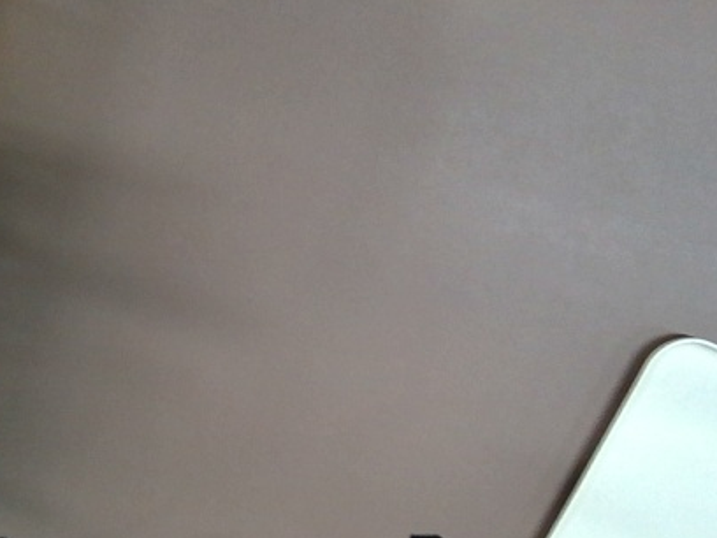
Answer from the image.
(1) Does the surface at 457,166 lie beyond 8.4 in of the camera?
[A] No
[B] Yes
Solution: B
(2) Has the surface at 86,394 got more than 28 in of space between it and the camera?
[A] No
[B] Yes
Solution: A
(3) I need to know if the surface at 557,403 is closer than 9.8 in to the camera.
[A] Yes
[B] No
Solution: B
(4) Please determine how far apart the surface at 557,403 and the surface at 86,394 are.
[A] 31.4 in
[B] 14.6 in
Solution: B
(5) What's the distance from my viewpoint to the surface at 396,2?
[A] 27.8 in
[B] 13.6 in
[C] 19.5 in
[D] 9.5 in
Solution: C
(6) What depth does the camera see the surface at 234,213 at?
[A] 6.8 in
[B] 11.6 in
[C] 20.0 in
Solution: C
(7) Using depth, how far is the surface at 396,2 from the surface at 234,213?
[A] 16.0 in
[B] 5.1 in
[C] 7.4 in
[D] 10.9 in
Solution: C
